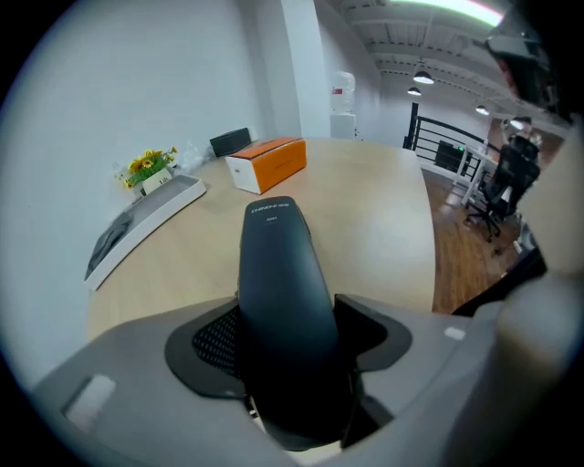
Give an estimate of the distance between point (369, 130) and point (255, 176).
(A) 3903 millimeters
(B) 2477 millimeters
A
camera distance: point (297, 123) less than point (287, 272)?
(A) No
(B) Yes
A
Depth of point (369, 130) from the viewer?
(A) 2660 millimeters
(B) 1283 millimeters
A
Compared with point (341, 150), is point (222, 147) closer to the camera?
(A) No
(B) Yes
A
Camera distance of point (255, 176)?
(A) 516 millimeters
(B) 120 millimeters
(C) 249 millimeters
C
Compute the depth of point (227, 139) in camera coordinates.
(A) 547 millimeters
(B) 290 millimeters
A
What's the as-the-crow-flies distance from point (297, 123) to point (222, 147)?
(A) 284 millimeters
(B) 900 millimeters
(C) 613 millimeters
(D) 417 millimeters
C
